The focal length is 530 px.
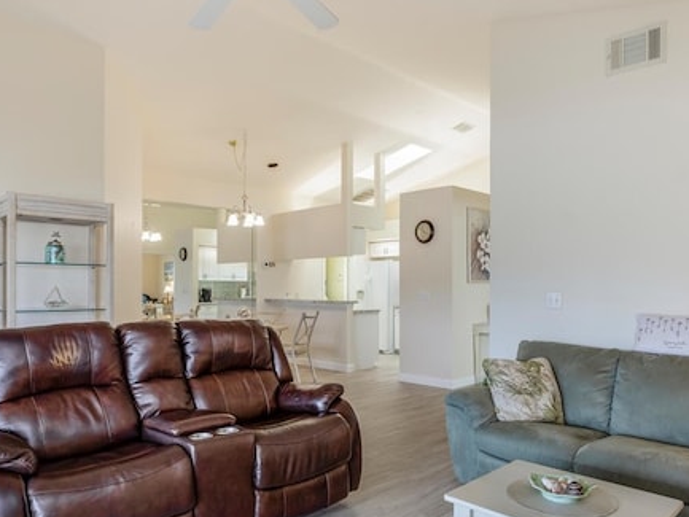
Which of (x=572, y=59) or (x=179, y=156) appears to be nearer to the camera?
(x=572, y=59)

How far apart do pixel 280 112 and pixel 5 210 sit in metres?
3.20

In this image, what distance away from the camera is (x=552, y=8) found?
3.84 metres

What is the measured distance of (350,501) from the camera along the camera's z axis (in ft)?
10.0

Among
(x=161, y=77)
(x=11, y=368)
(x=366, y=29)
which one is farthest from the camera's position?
(x=161, y=77)

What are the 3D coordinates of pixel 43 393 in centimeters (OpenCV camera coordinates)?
(-145, 66, 259)

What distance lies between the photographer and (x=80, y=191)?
4812mm

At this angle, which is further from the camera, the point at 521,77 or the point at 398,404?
the point at 398,404

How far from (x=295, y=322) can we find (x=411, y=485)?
16.6 feet

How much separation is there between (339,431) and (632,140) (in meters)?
2.74

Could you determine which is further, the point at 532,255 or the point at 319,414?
the point at 532,255

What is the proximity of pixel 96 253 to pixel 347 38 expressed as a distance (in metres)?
3.00

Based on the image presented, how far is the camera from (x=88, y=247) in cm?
487

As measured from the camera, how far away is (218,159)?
7702 mm

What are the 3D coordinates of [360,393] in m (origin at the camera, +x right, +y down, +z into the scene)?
(0.19, 1.55, 6.00)

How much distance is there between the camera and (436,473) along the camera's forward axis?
347 cm

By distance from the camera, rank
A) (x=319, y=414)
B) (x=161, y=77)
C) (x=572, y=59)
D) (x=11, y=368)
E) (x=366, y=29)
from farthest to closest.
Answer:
(x=161, y=77) > (x=366, y=29) > (x=572, y=59) > (x=319, y=414) > (x=11, y=368)

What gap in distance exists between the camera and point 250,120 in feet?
21.6

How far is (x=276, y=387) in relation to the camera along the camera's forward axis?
10.9 feet

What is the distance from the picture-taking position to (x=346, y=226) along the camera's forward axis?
24.7ft

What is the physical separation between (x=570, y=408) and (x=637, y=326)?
0.75 m

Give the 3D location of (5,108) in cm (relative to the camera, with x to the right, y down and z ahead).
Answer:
(-276, -121, 446)

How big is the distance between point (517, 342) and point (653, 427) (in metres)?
1.31
